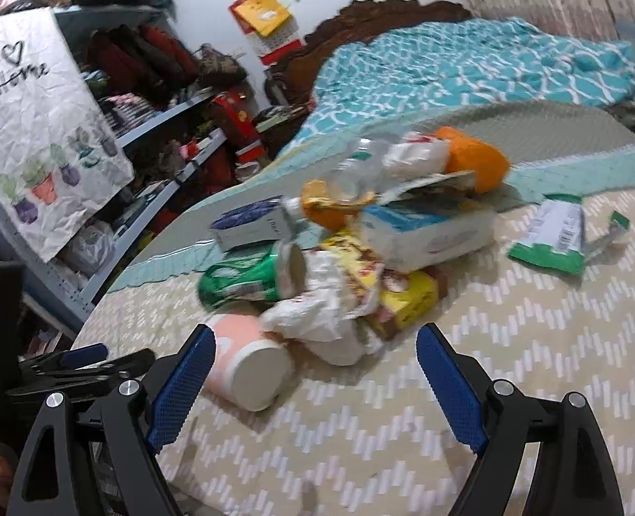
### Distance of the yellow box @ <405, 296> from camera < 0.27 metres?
Yes

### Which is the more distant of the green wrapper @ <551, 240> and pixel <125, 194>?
Pixel <125, 194>

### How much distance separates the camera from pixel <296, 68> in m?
1.94 metres

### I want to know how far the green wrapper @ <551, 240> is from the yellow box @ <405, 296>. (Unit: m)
0.13 metres

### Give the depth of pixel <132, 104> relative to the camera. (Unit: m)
1.22 metres

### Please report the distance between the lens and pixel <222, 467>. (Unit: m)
0.17 metres

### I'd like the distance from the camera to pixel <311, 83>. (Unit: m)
1.99 metres

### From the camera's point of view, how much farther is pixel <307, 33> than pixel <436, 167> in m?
1.55 metres

